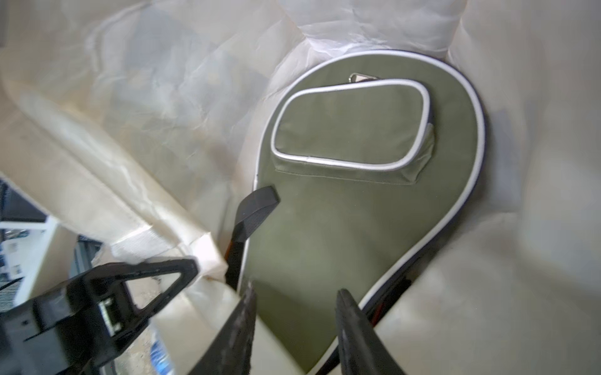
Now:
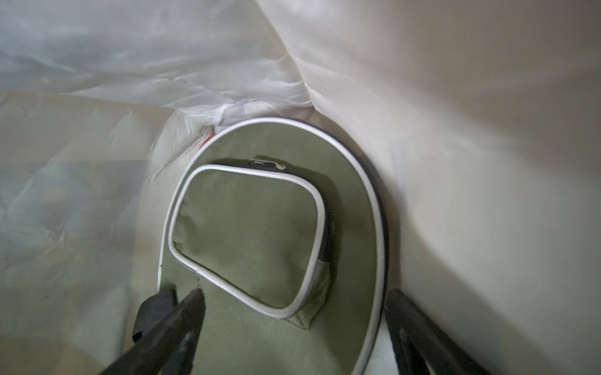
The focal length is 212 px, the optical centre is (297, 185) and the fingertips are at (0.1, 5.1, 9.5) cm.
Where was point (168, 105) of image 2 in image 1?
[305, 28]
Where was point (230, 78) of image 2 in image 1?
[384, 5]
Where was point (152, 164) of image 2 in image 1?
[271, 85]
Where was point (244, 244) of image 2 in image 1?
[351, 132]
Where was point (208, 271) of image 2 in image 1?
[316, 158]
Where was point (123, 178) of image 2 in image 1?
[250, 88]
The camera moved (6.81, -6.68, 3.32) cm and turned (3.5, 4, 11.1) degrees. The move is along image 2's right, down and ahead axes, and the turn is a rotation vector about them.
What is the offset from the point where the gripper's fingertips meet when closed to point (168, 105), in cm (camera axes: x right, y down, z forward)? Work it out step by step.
In image 1: (305, 28)
Lens distortion: small
Corrected for the turn = (305, 28) rotated by (-3.5, -4, -11.1) degrees = (262, 49)
Disparity in x = 262 − 168 = 94 px
Pixels from centre = 262 − 297 = -35 px
Depth = (focal length × move right − pixels from centre × move ahead) ÷ disparity = (212 × 6.81 − (-35) × 3.32) ÷ 94 = (1443.72 − (-116.2)) ÷ 94 = 1559.92 ÷ 94 = 16.6 cm
Right of the camera ≈ -10.1 cm
Down from the camera ≈ -5.9 cm
Offset = (right, down, depth) − fingertips = (-10.1, -5.9, 16.6) − (0.1, 5.1, 9.5) = (-10.2, -11.0, 7.1) cm
If I closed now, would that point be between the fingertips? no
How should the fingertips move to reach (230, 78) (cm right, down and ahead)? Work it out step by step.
In image 1: (384, 5)
Lens distortion: small
Corrected for the turn = (384, 5) rotated by (-3.5, -4, -11.1) degrees = (331, 18)
Disparity in x = 331 − 230 = 101 px
Pixels from centre = 331 − 297 = 34 px
Depth = (focal length × move right − pixels from centre × move ahead) ÷ disparity = (212 × 6.81 − 34 × 3.32) ÷ 101 = (1443.72 − 112.88) ÷ 101 = 1330.84 ÷ 101 = 13.2 cm
Right of the camera ≈ -4.1 cm
Down from the camera ≈ -6.2 cm
Offset = (right, down, depth) − fingertips = (-4.1, -6.2, 13.2) − (0.1, 5.1, 9.5) = (-4.2, -11.3, 3.7) cm
If I closed now, would that point be between the fingertips? no
